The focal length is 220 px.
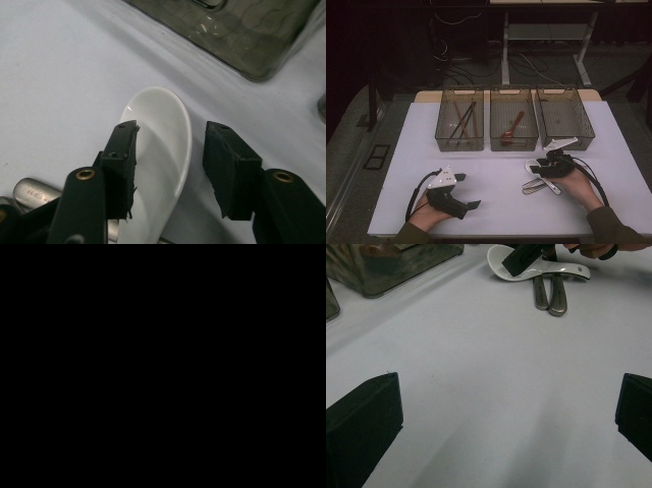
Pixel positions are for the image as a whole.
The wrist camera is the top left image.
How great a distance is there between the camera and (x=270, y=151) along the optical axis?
0.11 m

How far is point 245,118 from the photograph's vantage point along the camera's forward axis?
11.9 centimetres

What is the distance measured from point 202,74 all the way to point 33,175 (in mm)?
110

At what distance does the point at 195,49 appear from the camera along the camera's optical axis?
5.58 inches

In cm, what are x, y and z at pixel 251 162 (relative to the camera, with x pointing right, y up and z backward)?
(2.5, -1.2, -6.5)

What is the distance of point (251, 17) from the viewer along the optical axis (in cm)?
10.0

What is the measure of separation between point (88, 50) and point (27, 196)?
0.323ft

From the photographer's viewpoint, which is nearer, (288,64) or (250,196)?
(250,196)

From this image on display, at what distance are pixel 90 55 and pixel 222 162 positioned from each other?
0.379 feet

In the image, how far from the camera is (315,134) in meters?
0.11

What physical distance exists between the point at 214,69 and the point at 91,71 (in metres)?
0.08

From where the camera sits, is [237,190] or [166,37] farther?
[166,37]

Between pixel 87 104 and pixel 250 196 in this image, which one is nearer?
pixel 250 196

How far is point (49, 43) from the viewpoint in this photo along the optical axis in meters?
0.15

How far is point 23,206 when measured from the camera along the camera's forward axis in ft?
0.34

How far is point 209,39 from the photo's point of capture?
12.8cm

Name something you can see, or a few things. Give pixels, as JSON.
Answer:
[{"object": "white spoon", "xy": [162, 148]}]

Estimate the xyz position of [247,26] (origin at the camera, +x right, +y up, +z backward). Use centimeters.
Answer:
(3.9, 4.5, -10.5)
